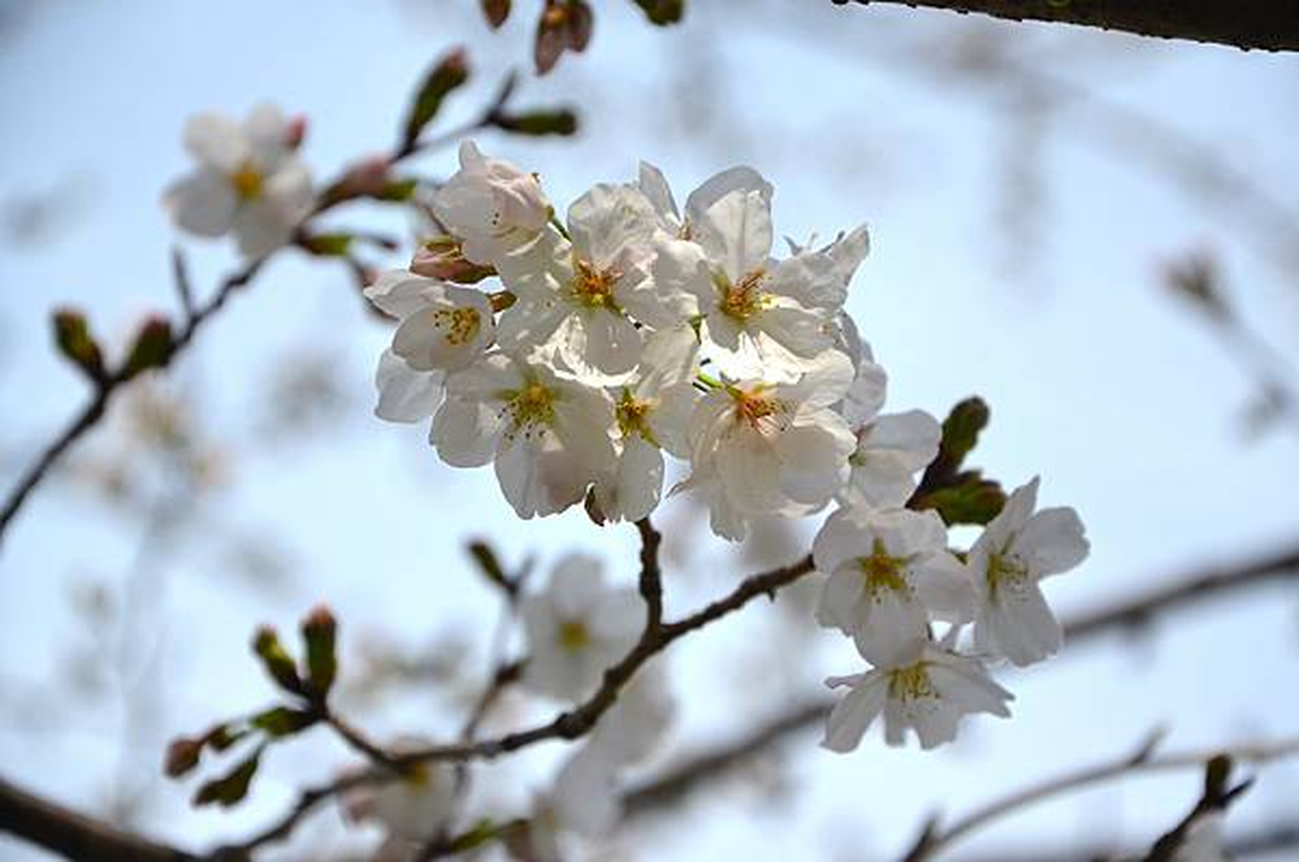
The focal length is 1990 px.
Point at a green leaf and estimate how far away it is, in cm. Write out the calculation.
Location: (953, 449)
Opposite edges: (921, 507), (979, 399)
Apparent size = √((979 - 921)² + (507 - 399)²) = 123 px
Real size ≈ 2.4 cm
Depth = focal length × real size / apparent size = 1990 × 2.4 / 123 = 38.8 cm
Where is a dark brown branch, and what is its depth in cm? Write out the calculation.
Location: (561, 720)
Opposite edges: (211, 858), (808, 559)
Apparent size = √((808 - 211)² + (858 - 559)²) = 668 px
Real size ≈ 13.2 cm
Depth = focal length × real size / apparent size = 1990 × 13.2 / 668 = 39.3 cm
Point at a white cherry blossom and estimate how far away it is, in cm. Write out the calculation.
Location: (758, 286)
Opposite edges: (661, 243), (834, 336)
Apparent size = √((834 - 661)² + (336 - 243)²) = 196 px
Real size ≈ 3.3 cm
Depth = focal length × real size / apparent size = 1990 × 3.3 / 196 = 33.5 cm
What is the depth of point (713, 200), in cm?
34.3
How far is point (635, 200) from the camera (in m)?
0.33
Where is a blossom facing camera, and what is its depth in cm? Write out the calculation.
Location: (914, 698)
Opposite edges: (830, 717), (999, 685)
Apparent size = √((999 - 830)² + (717 - 685)²) = 172 px
Real size ≈ 3.1 cm
Depth = focal length × real size / apparent size = 1990 × 3.1 / 172 = 35.9 cm
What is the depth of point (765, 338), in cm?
33.3
